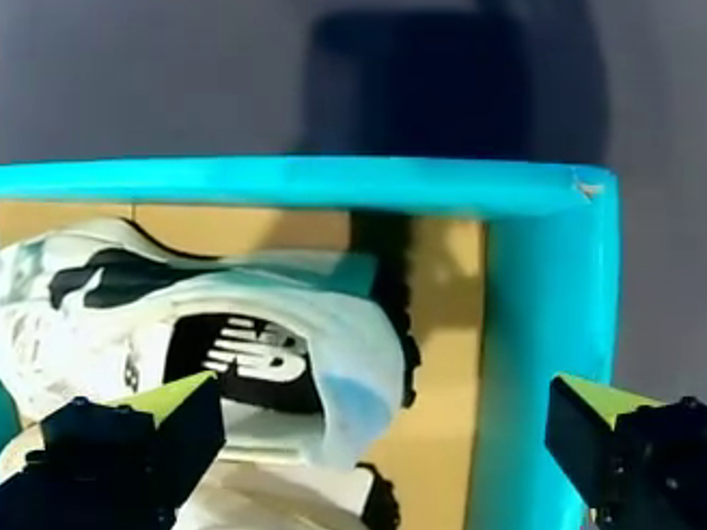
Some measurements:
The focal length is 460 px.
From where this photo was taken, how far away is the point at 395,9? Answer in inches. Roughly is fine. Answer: approx. 9 inches
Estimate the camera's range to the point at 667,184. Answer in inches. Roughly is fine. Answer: approx. 10 inches
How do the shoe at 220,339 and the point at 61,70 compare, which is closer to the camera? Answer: the shoe at 220,339
